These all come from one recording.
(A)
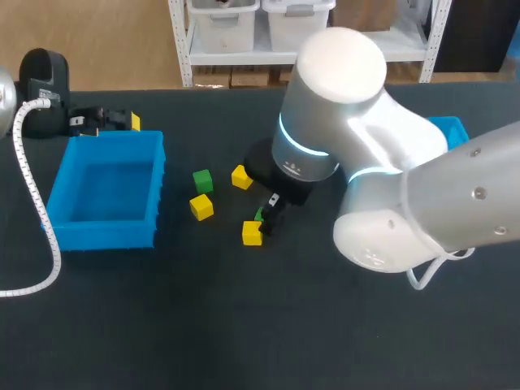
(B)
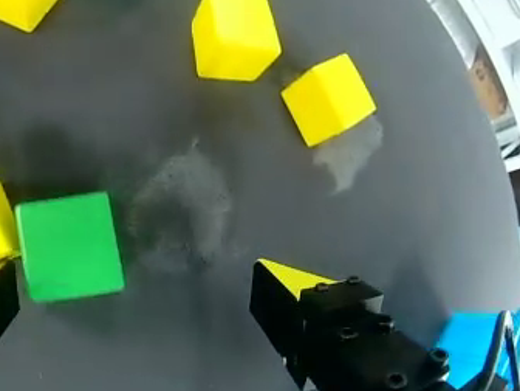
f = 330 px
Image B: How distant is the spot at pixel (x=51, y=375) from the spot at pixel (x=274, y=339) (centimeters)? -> Approximately 8.4 centimeters
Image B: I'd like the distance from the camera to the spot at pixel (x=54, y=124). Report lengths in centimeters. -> Approximately 10.6 centimeters
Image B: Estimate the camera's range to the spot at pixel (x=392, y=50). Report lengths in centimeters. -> Approximately 20.3 centimeters
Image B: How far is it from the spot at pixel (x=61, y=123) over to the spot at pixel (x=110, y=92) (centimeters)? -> Approximately 2.4 centimeters
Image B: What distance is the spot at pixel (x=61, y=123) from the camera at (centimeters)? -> Approximately 10.7 centimeters
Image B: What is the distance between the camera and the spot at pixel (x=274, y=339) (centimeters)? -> Approximately 10.4 centimeters
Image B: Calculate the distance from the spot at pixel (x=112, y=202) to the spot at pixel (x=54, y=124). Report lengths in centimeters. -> Approximately 3.9 centimeters
